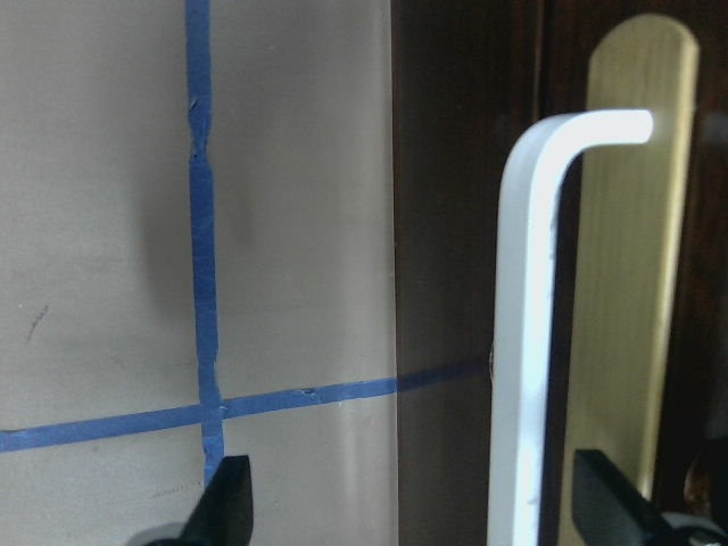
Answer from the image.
### Under 22 cm from my fingertips to the shut drawer at (449, 228)? Write 1 for yes and 0 for no.
1

### How far are the tips of the gripper jaws from the white handle at (523, 342)?
About 6.2 cm straight-line.

